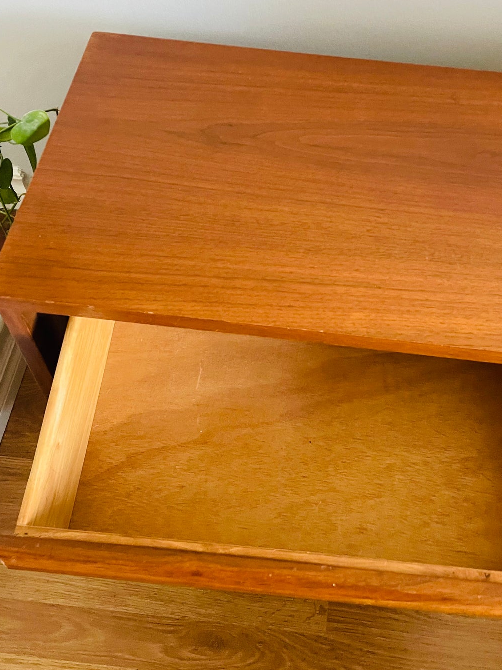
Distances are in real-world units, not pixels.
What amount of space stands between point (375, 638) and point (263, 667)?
164mm

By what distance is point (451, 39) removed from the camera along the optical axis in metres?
0.82

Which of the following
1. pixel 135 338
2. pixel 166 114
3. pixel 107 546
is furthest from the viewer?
pixel 135 338

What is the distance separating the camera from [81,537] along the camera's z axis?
0.62 metres

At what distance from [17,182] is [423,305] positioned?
0.83 metres

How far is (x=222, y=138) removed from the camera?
0.72 m

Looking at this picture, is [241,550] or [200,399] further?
[200,399]

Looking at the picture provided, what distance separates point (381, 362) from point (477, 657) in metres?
0.46

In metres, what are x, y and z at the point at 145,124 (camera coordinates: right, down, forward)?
(-0.12, -0.23, 0.73)

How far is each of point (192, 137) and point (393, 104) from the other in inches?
9.2

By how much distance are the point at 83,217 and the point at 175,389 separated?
0.91ft

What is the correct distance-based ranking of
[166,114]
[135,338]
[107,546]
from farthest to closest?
[135,338] → [166,114] → [107,546]

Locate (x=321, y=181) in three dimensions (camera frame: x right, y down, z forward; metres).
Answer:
(0.07, -0.16, 0.69)

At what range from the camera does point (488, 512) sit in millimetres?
790

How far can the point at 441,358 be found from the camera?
90 cm

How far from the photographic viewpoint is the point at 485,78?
2.53ft

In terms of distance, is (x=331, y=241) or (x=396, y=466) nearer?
(x=331, y=241)

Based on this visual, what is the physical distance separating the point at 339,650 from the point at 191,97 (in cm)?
78

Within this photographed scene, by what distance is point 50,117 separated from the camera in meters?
1.02

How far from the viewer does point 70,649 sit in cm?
100

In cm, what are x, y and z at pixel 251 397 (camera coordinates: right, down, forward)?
(0, 8, 86)

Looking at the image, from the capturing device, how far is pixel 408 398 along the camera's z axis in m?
0.86
